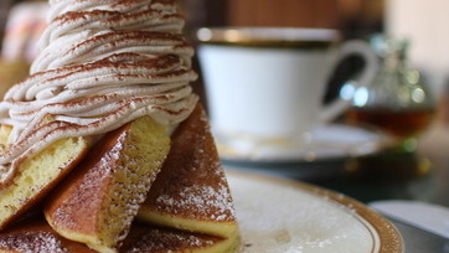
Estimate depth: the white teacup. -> 0.675 meters.
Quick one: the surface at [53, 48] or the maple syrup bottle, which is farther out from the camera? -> The maple syrup bottle.
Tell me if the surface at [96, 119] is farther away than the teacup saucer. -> No.
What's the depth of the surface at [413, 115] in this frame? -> 0.715 meters.
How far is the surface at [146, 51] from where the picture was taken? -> 0.499 meters.
